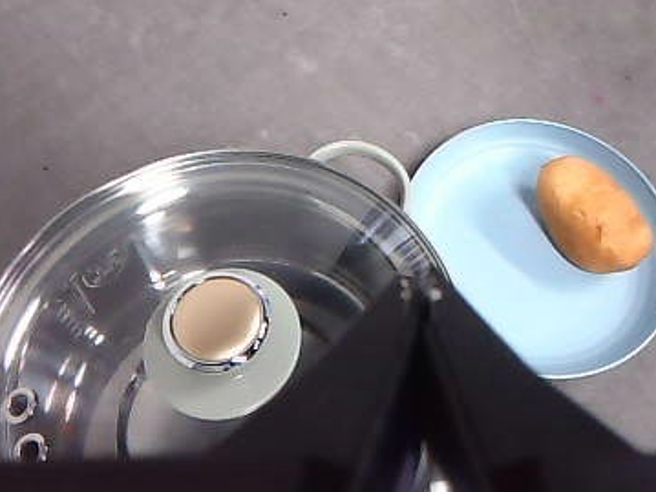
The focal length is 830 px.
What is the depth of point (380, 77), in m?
0.69
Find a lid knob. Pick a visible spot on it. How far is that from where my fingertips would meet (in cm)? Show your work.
Where the fingertips would meet: pixel (418, 295), depth ≈ 13.3 cm
Lid knob: pixel (220, 328), depth ≈ 36.7 cm
Forward = object depth − fingertip depth = 36.7 − 13.3 = 23.4 cm
Right of the fingertips ≈ -8.8 cm
Down from the fingertips ≈ 6.2 cm
Straight-line distance = √(forward² + right² + down²) = √(23.4² + (-8.8)² + 6.2²) = 25.8 cm
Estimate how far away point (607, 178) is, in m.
0.59
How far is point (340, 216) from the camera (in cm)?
47.8
